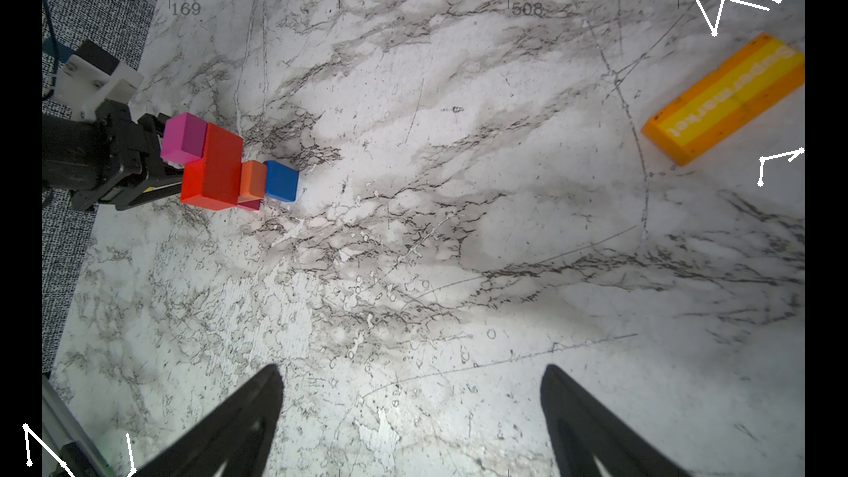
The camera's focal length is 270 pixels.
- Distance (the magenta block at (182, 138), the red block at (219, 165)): 2.9 cm
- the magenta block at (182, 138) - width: 3.3 cm
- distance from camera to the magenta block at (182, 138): 20.0 cm
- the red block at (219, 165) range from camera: 22.0 cm
